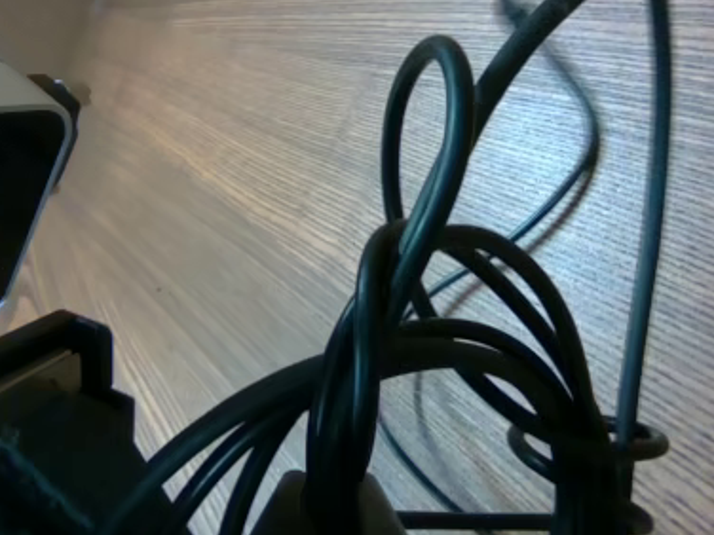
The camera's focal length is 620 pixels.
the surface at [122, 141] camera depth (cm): 55.4
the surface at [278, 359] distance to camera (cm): 30.9
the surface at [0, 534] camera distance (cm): 8.5
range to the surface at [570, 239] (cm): 21.4
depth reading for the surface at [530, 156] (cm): 23.5
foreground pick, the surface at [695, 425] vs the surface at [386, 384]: surface at [695, 425]
